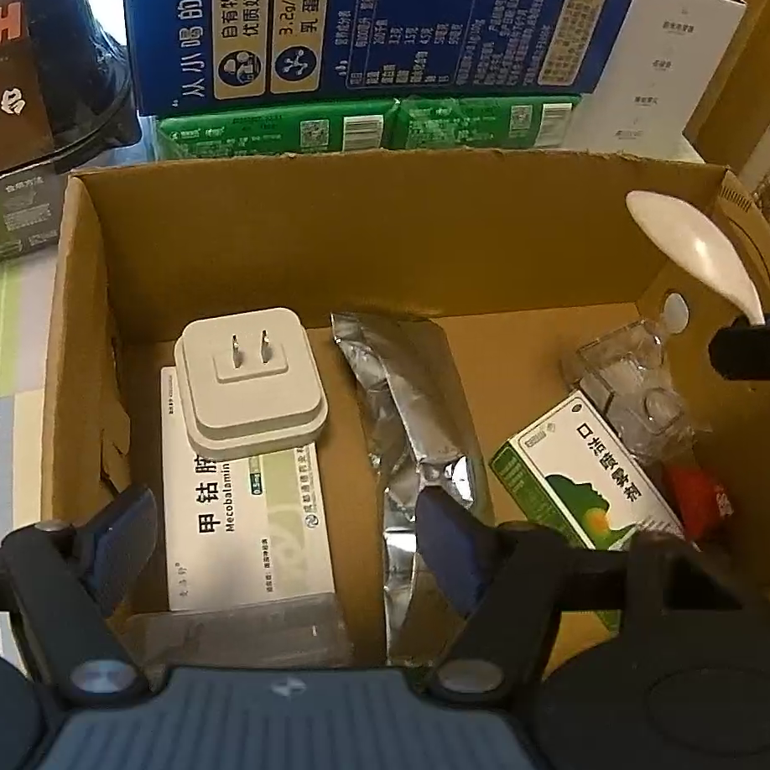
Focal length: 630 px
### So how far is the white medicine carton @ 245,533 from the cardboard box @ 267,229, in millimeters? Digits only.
133

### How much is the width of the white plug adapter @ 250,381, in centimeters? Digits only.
6.4

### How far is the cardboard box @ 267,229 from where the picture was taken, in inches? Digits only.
10.7

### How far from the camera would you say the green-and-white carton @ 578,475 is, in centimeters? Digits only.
27.6

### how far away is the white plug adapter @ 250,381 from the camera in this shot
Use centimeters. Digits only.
27.9

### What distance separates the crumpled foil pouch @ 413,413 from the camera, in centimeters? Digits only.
26.8

